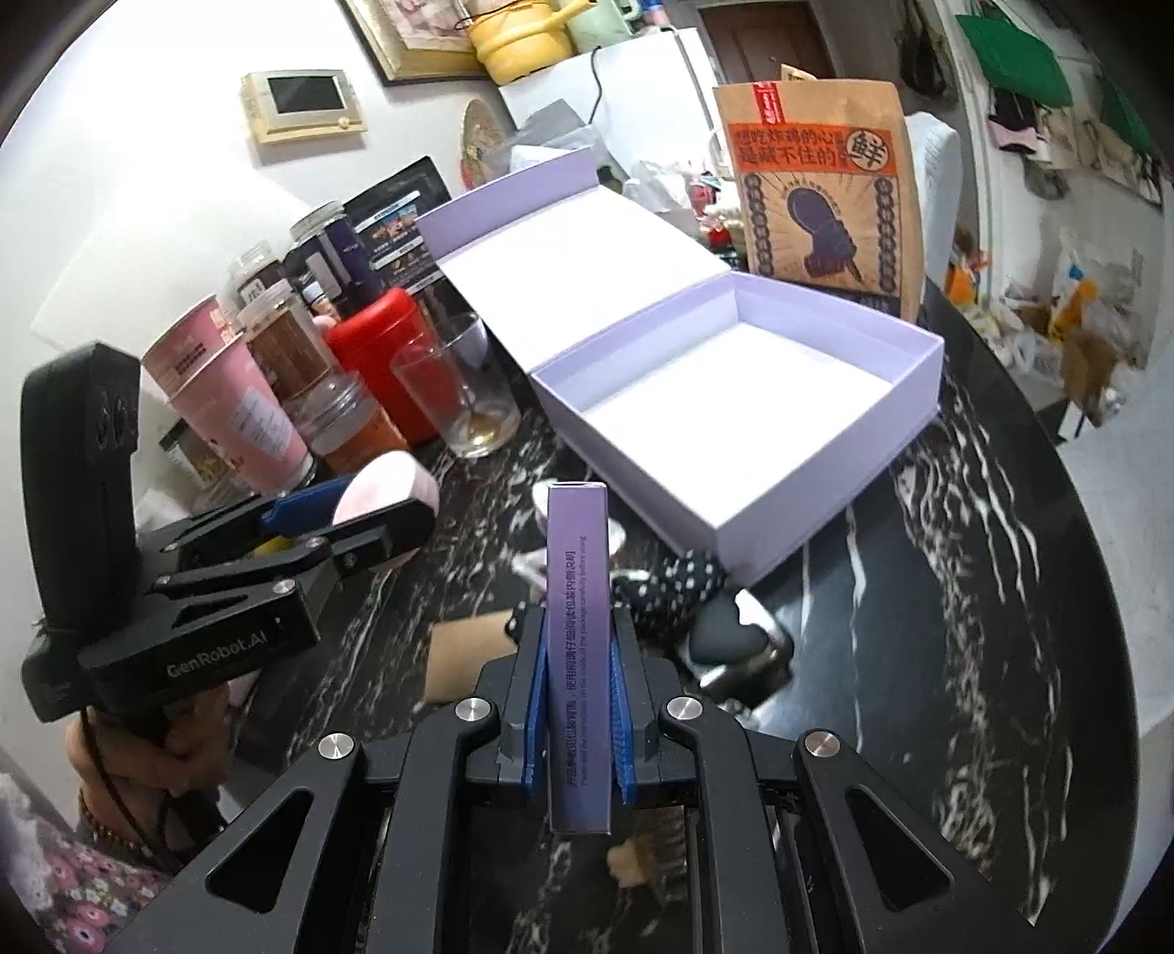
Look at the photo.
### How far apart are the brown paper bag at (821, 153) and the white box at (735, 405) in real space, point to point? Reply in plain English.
Looks like 0.220 metres.

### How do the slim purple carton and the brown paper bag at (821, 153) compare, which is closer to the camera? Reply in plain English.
Going with the slim purple carton.

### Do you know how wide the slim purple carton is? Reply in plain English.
0.013 metres

